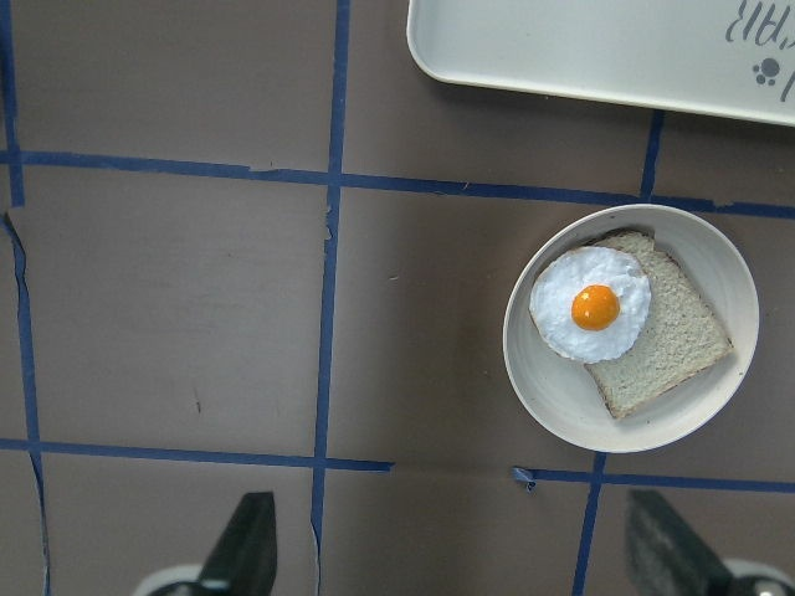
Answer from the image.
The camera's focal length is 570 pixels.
the plate @ (553, 385) horizontal side vs hand ... Right
jaw tips to the plate @ (553, 385) forward along the approach axis ... 0.311 meters
